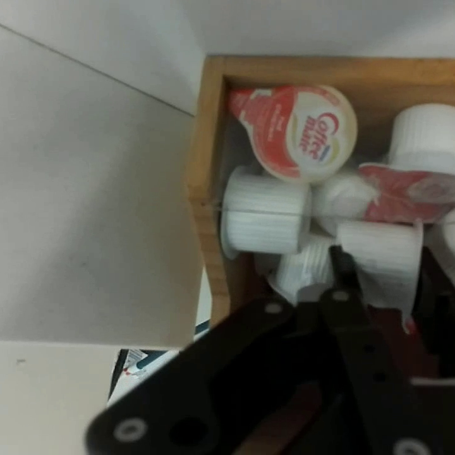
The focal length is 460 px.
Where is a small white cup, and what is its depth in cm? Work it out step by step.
Location: (267, 203)
Endpoints: (222, 211), (309, 219)
Size in pixels = √((309 − 222)² + (219 − 211)²) = 87 px
True size ≈ 2.9 cm
Depth = focal length × true size / size in pixels = 460 × 2.9 / 87 = 15.3 cm
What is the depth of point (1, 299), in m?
0.140
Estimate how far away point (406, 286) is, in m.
0.158
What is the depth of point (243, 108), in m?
0.150
